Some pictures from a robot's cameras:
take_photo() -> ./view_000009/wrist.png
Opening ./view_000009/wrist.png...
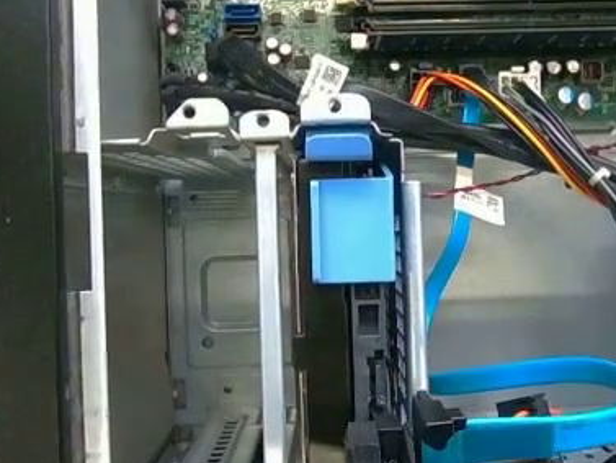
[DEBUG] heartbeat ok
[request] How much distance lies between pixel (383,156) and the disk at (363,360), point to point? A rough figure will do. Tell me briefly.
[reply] Close to 5 cm.
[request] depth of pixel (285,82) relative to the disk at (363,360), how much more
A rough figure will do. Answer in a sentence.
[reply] It's 7 cm deeper.
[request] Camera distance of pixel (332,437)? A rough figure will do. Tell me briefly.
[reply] 17 cm from the camera.
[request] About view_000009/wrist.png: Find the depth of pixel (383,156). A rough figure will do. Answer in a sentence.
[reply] Its depth is about 17 cm.
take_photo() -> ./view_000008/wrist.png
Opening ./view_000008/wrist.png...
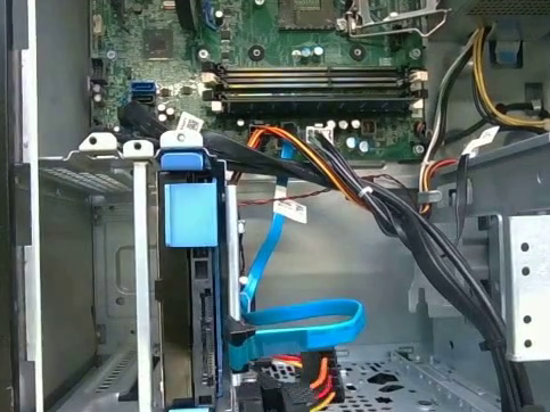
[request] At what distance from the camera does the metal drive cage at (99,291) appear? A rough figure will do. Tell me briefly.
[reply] About 32 cm from the camera.
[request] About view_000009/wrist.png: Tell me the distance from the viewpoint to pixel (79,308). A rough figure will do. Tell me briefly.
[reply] Somewhere near 15 cm.
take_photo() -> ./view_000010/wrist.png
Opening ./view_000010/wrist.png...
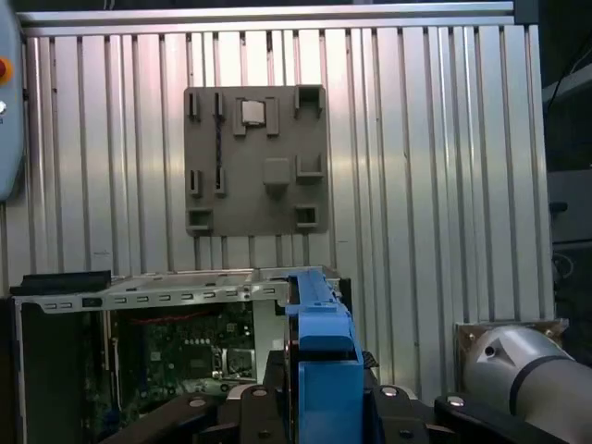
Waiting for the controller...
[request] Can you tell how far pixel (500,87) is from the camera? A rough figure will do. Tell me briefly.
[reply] Depth: 56 cm.
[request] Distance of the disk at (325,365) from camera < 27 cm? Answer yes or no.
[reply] yes
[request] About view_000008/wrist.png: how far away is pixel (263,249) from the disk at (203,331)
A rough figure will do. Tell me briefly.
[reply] About 10 cm apart.
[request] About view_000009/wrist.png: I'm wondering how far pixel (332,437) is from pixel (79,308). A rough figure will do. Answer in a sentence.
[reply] I get 7 cm.
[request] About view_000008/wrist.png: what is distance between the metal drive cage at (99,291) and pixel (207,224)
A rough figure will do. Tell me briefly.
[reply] Somewhere around 18 cm.
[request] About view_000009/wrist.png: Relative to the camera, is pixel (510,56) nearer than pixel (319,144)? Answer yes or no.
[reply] no
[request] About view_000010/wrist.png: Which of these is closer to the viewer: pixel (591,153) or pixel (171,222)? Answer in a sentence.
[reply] The nearer one is pixel (171,222).
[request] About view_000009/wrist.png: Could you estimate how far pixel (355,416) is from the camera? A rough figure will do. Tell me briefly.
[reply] Looks like 17 cm.
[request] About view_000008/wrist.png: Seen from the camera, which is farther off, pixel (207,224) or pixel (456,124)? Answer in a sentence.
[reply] Pixel (456,124) is farther.
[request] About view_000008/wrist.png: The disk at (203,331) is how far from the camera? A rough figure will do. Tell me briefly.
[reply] Depth: 19 cm.
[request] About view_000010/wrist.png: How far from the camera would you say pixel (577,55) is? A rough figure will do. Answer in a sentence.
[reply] Its depth is about 145 cm.
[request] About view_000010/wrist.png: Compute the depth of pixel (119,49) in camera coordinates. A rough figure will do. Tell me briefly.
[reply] Looks like 54 cm.
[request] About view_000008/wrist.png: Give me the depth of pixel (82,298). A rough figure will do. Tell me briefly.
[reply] About 29 cm.
